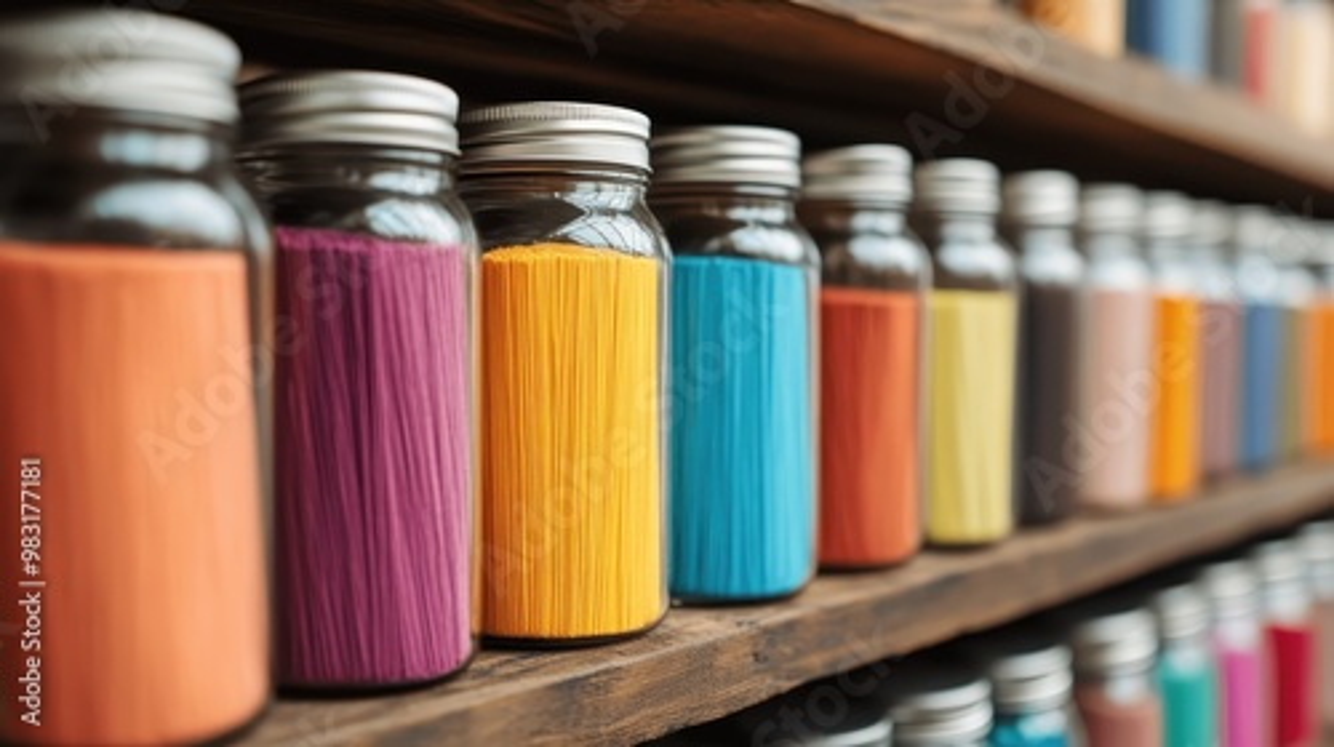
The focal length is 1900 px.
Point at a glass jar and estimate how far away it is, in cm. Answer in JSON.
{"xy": [369, 377], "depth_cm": 44.3}
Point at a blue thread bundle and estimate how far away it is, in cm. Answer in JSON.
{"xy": [740, 430], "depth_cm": 54.7}
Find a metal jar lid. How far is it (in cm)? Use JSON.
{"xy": [348, 110], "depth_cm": 44.4}
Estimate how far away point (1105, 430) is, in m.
0.721
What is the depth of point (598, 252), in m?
0.493
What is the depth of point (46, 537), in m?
0.387
